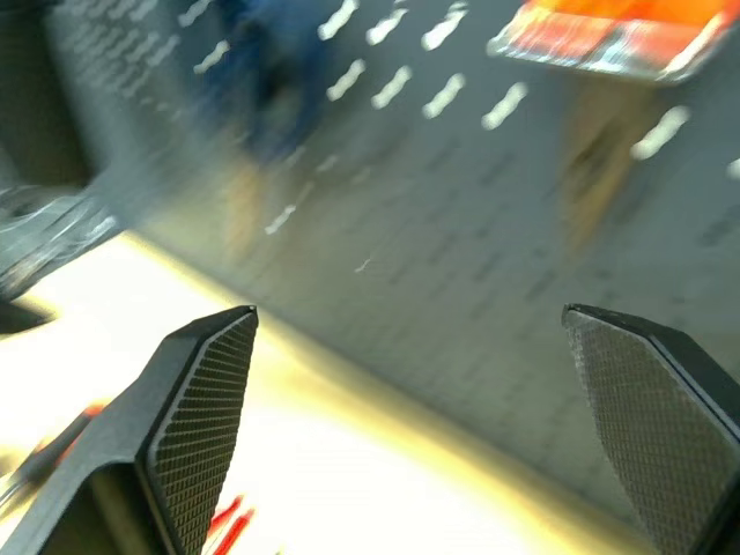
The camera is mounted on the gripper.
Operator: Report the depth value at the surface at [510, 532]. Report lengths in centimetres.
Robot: 25.2 cm
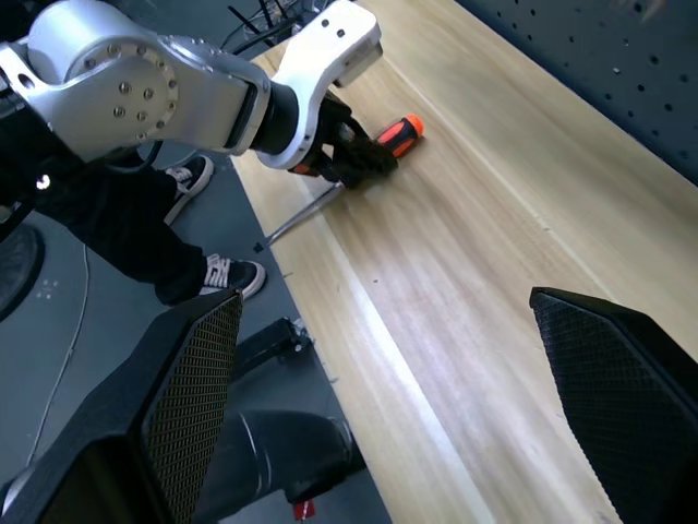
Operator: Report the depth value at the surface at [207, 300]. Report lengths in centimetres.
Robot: 8.9 cm
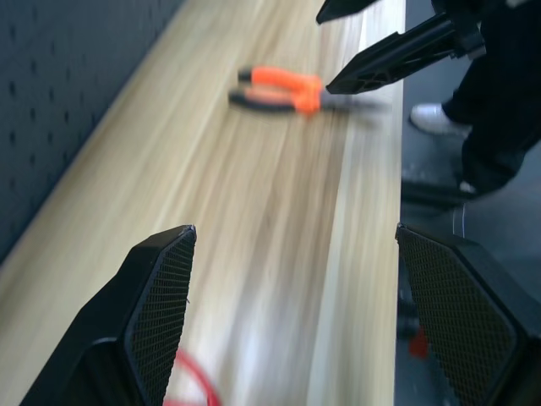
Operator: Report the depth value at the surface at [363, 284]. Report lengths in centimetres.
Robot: 24.9 cm
